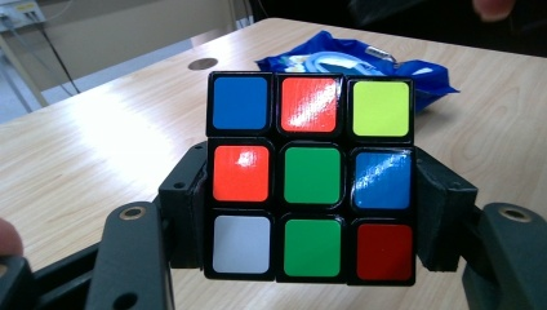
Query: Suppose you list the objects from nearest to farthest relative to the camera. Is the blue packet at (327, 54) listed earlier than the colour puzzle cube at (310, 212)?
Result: no
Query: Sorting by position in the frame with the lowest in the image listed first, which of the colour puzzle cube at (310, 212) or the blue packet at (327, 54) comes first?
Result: the colour puzzle cube
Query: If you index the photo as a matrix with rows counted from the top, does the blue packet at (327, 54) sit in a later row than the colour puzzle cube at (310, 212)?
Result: no
